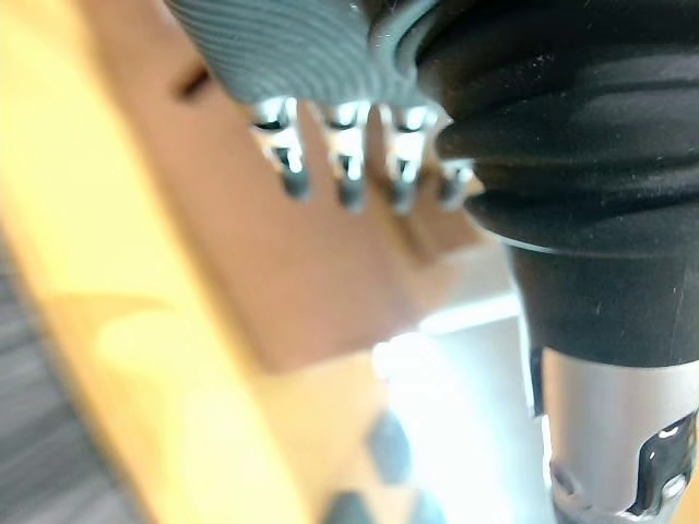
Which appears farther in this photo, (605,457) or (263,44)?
(605,457)

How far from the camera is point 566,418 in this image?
4.06 inches

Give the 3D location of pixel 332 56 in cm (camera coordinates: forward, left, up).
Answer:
(8.0, 0.7, 5.2)

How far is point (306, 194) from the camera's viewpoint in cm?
17.2

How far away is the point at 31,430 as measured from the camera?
1.342ft

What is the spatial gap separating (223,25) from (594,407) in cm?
13.8

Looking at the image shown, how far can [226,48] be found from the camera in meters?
0.08

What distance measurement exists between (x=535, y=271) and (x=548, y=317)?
0.02 meters

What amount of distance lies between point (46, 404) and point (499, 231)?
0.60 meters

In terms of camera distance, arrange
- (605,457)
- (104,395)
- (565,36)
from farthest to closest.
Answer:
(104,395), (605,457), (565,36)

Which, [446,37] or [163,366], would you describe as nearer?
[446,37]

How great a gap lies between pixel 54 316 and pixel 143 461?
175 mm

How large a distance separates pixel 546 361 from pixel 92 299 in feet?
1.40

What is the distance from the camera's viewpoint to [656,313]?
0.249 ft

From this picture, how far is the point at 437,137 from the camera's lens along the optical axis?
0.248 feet

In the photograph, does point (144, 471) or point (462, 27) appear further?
point (144, 471)

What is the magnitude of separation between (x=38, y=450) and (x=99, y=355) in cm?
20.0

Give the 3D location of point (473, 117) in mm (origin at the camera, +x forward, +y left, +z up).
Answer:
(65, -22, 30)

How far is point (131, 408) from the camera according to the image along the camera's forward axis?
1.154 ft

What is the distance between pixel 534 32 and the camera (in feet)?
0.17

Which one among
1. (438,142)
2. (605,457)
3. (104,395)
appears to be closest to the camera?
(438,142)

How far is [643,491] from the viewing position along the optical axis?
0.11 metres

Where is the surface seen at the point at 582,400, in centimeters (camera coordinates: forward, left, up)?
(9.6, -6.4, -3.7)
